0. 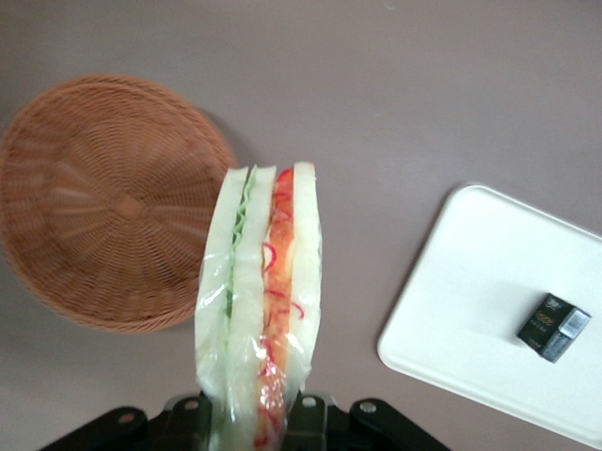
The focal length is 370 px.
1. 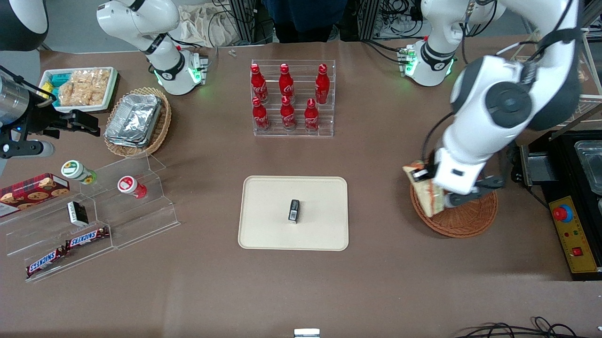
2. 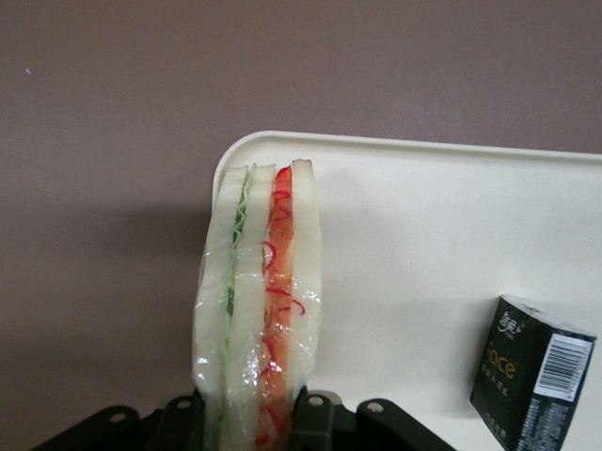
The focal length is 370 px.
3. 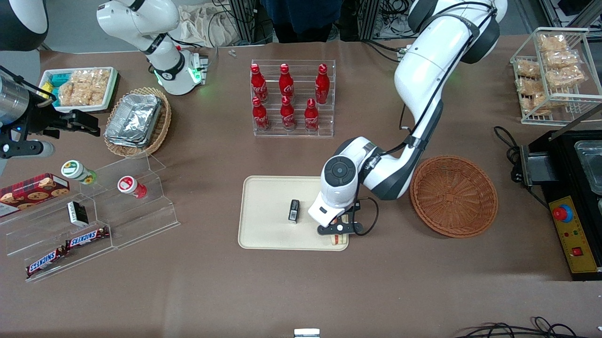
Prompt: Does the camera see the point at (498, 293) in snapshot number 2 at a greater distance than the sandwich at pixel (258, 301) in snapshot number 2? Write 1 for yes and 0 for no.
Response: 1

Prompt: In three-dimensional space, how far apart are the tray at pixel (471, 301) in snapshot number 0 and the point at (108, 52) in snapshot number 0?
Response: roughly 55.0 centimeters

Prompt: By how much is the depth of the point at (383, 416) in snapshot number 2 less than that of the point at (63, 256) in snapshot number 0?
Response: 35.4 centimeters

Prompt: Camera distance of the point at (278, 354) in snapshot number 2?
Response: roughly 11.9 centimeters

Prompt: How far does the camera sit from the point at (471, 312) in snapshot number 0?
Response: roughly 48.2 centimeters

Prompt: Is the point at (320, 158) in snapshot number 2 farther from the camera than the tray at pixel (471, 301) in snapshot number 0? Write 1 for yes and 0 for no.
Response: 0

